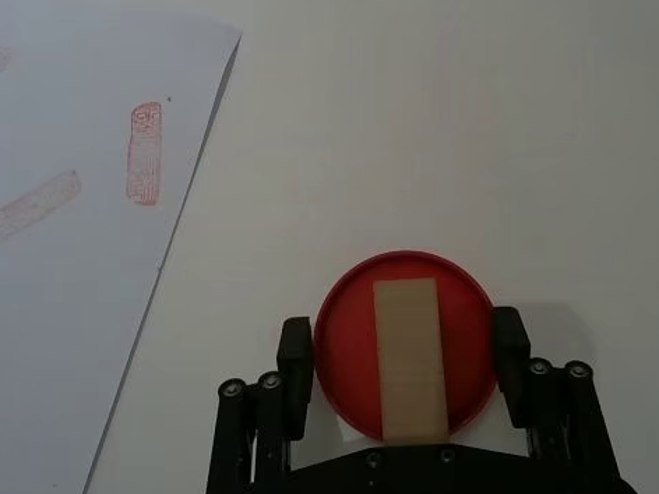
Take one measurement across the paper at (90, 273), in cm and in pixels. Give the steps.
Actual span: about 19.3 cm
Endpoints: (90, 6), (90, 469)
Span in pixels = 469 - 6 = 463 px
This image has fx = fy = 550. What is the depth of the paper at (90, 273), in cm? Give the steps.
Depth = focal length * actual span / span in pixels = 550 * 19.3 / 463 = 22.9 cm
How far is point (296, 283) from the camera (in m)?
0.218
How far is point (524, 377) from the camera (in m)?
0.153
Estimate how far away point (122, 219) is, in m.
0.220
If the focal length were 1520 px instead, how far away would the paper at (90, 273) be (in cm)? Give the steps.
Depth = focal length * actual span / span in pixels = 1520 * 19.3 / 463 = 63.4 cm
